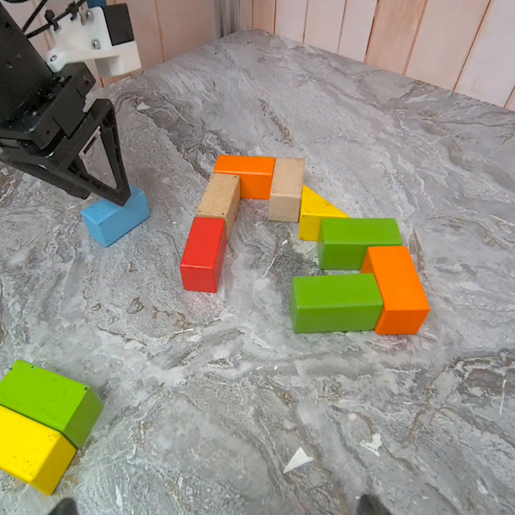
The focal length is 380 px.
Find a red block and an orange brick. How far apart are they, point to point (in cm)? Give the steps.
Red block: pixel (205, 247), depth ≈ 31.2 cm
Orange brick: pixel (389, 261), depth ≈ 28.6 cm
Difference across the image ≈ 14.1 cm
Depth difference = 31.2 - 28.6 = 2.6 cm
Total distance = √(difference across the image² + depth difference²) = √(14.1² + 2.6²) = 14.3 cm
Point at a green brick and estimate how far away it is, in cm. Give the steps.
Position in the image: (41, 394)
Edge pixels: (6, 375), (94, 423)
Size in pixels = √((94 - 6)² + (423 - 375)²) = 100 px
Physical size ≈ 6.6 cm
Depth = focal length × physical size / size in pixels = 380 × 6.6 / 100 = 25.1 cm
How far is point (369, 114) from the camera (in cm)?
47.7
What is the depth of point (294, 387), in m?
0.26
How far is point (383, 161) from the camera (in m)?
0.41
